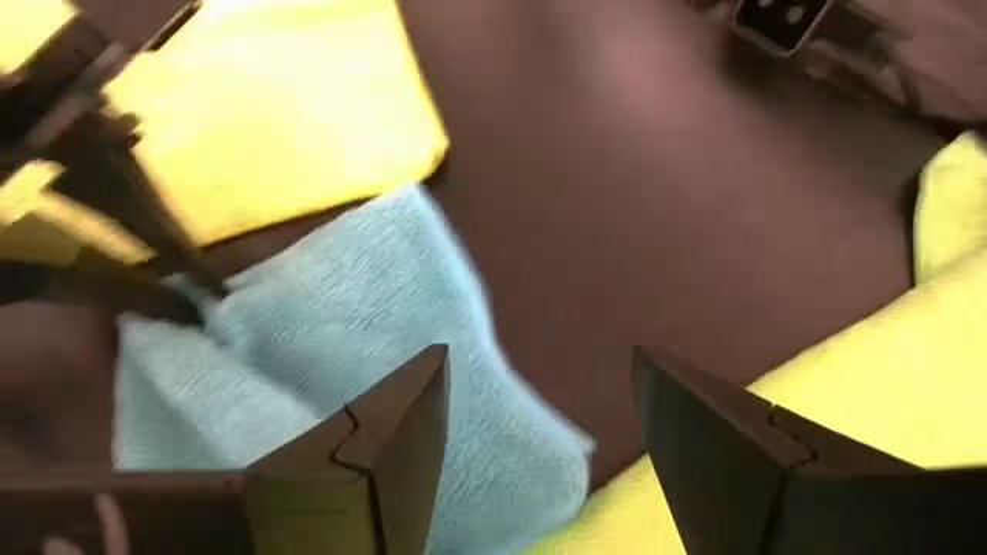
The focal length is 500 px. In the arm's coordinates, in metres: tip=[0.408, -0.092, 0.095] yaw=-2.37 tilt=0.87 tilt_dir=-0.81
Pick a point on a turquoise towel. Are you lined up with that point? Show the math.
Turquoise towel: at (367, 293)
Spot straight below the gripper: (522, 449)
Gap right in the picture: about -0.062 m
Gap up in the picture: about 0.059 m
Picture right, in the arm's axes = (cos(yaw), sin(yaw)) = (cos(-2.37), sin(-2.37)) = (-0.717, -0.697)
Picture up, in the arm's axes = (-sin(yaw), cos(yaw)) = (0.697, -0.717)
Move = gap right * picture right + gap up * picture up = -0.062 * (-0.717, -0.697) + 0.059 * (0.697, -0.717) = (0.086, 0.001) m
Target = tip + move = (0.408, -0.092) + (0.086, 0.001) = (0.494, -0.091) m
Length of the move = sqrt(0.086^2 + 0.001^2) = 0.086 m
Lined up (within 0.02 m)? 0.086 >= 0.02, so no
